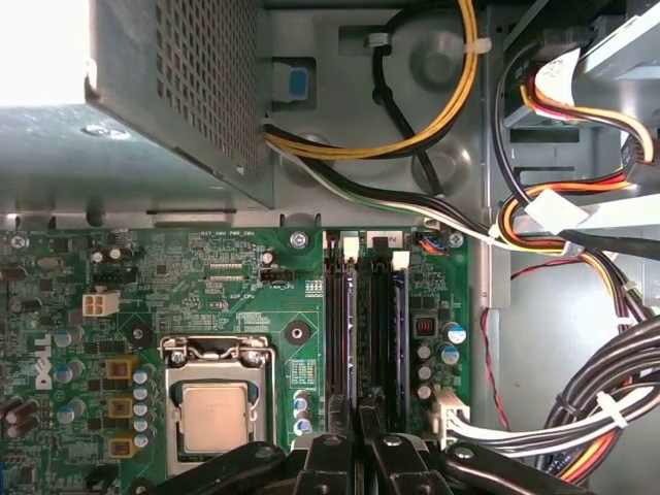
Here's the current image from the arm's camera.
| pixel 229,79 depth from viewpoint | 0.12m |
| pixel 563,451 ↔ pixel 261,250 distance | 0.14m |
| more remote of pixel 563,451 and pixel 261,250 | Pixel 261,250 |
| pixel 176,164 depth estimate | 0.09m |
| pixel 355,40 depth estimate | 0.20m |
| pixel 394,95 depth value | 0.20m |
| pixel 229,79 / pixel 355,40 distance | 0.11m |
